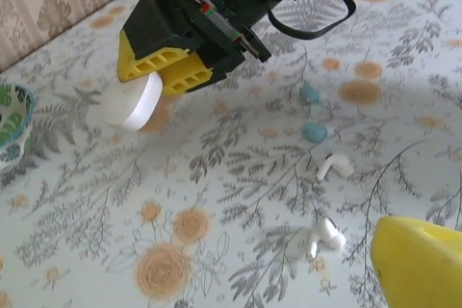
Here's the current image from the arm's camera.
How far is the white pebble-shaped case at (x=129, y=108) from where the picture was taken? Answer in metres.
about 0.294 metres
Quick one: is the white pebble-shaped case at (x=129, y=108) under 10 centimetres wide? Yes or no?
yes
